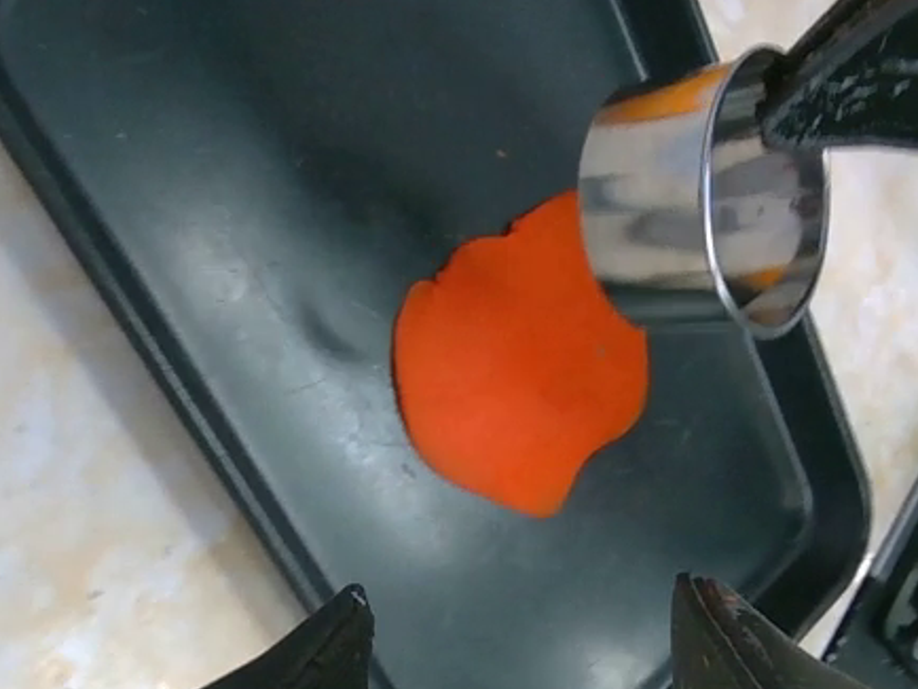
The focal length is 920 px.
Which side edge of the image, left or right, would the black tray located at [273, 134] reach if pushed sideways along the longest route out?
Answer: right
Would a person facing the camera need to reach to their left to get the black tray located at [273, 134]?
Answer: no
